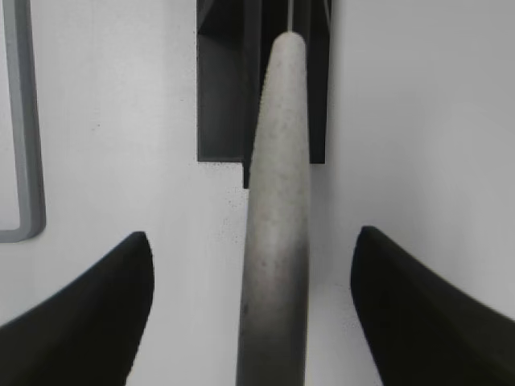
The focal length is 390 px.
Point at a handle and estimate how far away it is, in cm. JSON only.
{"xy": [278, 200], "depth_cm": 9.9}
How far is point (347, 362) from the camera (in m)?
0.265
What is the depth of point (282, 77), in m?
0.100
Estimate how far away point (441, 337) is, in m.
0.071
